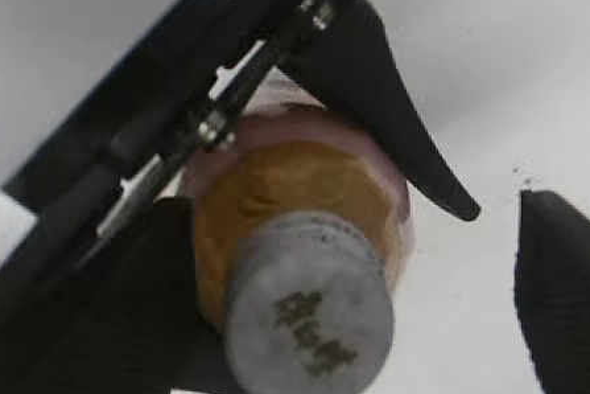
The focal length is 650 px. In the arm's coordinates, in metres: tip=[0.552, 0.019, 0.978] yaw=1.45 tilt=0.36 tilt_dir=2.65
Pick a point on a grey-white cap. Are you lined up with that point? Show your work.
Grey-white cap: pixel (309, 311)
Going straight down, the gripper lands at: (361, 243)
Gap right in the image ~ -0.011 m
Gap up in the image ~ -0.003 m
Image right, in the arm's axes = (cos(yaw), sin(yaw)) = (cos(1.45), sin(1.45)) = (0.121, 0.993)
Image up, in the arm's axes = (-sin(yaw), cos(yaw)) = (-0.993, 0.121)
Move = gap right * image right + gap up * image up = -0.011 * (0.121, 0.993) + (-0.003) * (-0.993, 0.121) = (0.002, -0.011) m
New position = tip + move = (0.552, 0.019) + (0.002, -0.011) = (0.554, 0.008) m
Distance to move = sqrt(0.002**2 + (-0.011)**2) = 0.011 m
Lined up (within 0.02 m)? 0.011 < 0.02, so yes
